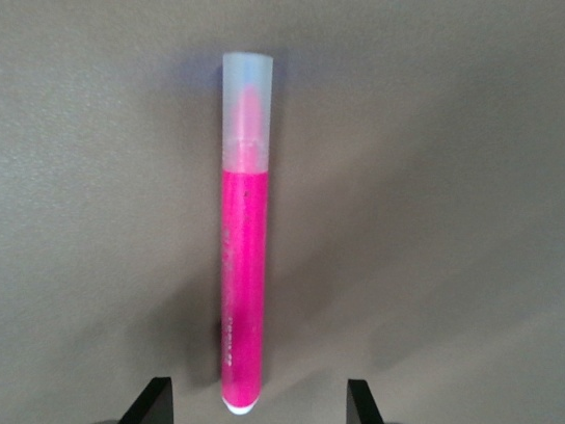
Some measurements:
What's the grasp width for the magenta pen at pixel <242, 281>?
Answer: The real-world width of the magenta pen at pixel <242, 281> is close to 1.5 cm.
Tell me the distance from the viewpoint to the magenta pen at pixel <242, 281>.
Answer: The magenta pen at pixel <242, 281> lies at roughly 13.9 cm from the camera.
